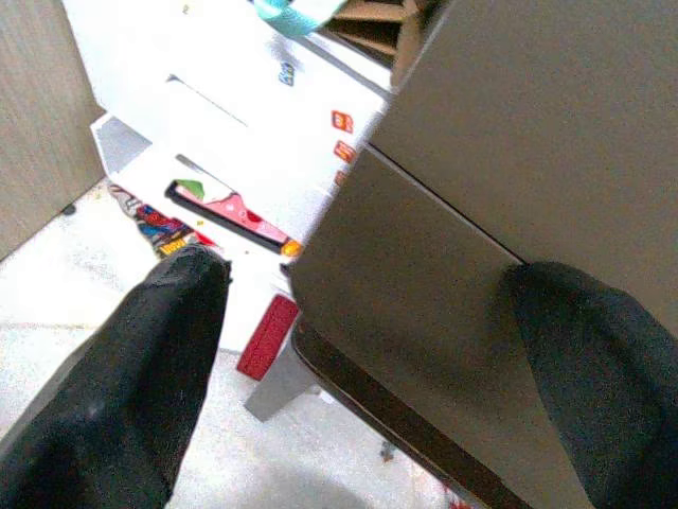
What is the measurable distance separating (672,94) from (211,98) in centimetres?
39.2

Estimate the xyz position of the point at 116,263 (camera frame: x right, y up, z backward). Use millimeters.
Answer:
(-338, -20, -650)

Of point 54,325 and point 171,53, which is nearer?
point 171,53

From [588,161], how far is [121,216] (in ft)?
2.325

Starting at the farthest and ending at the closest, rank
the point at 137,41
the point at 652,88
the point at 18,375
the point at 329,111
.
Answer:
the point at 18,375 → the point at 137,41 → the point at 329,111 → the point at 652,88

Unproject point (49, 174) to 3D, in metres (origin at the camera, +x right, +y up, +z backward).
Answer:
(-0.399, 0.104, -0.589)

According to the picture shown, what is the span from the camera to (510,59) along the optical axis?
0.260 ft

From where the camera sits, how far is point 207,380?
88 mm

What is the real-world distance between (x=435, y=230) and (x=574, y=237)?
0.097ft

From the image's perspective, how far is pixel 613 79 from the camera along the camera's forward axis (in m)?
0.076

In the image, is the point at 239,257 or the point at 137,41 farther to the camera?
the point at 239,257

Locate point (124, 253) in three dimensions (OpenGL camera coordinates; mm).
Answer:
(-330, -6, -658)

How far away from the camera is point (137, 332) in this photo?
0.062 m

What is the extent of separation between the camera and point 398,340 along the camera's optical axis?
0.118 meters

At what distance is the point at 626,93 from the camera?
77 millimetres

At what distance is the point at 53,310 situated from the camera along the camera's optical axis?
60.6cm

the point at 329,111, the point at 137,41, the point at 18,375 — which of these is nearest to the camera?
the point at 329,111

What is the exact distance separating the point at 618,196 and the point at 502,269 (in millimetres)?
27

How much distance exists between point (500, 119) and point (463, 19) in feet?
0.065

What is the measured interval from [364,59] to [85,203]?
22.57 inches

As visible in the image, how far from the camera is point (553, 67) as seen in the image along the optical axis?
0.256 ft

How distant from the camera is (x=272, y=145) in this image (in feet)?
1.347

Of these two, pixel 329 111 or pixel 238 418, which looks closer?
pixel 329 111
